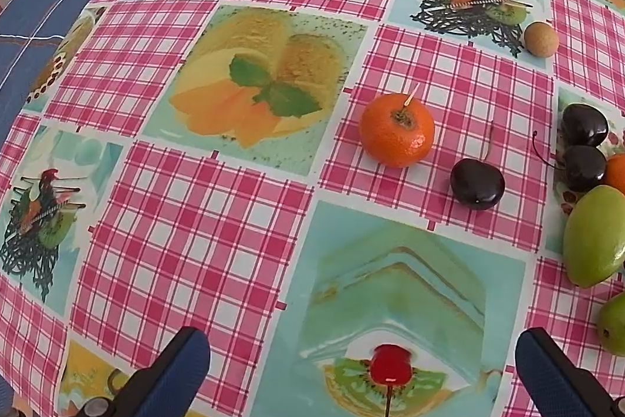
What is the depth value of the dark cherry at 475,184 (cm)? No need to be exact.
17 centimeters.
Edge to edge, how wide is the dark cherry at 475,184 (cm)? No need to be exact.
3 centimeters.
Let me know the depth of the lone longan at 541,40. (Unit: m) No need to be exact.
0.20 meters.
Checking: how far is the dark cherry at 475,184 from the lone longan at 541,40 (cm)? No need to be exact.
13 centimeters.
